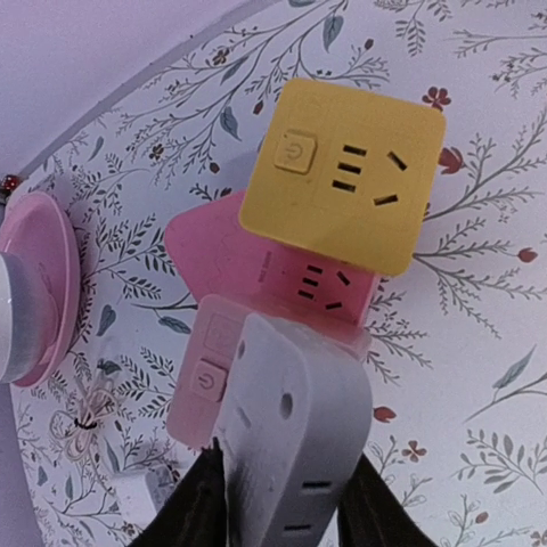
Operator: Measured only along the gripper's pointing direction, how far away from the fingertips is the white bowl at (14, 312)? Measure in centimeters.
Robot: Around 15.3 centimeters to go.
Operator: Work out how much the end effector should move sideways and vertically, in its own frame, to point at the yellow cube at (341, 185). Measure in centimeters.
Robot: In the gripper's frame, pointing the fingers straight at the yellow cube at (341, 185) calls for a shift of 1.9 centimeters to the right and 5.9 centimeters up.
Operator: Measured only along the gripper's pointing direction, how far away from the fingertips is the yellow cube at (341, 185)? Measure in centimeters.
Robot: Around 5.9 centimeters to go.
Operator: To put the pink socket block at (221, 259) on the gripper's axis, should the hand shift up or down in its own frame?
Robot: For pointing at the pink socket block at (221, 259), the required vertical shift in the gripper frame is up.
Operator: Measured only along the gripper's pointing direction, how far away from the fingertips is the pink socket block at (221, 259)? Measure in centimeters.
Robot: Around 8.5 centimeters to go.
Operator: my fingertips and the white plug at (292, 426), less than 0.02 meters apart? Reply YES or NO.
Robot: NO
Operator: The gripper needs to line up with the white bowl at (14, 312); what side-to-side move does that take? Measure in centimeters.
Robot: Roughly 21.0 centimeters to the left for the white bowl at (14, 312).
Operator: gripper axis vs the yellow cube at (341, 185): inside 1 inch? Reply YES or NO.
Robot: NO
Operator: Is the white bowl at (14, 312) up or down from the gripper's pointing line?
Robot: To aim directly at the white bowl at (14, 312), the end effector must shift, in its own frame, down.
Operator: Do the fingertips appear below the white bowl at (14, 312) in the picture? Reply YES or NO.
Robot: YES.
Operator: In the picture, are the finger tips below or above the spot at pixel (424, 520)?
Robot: In the picture, the finger tips are above the spot at pixel (424, 520).
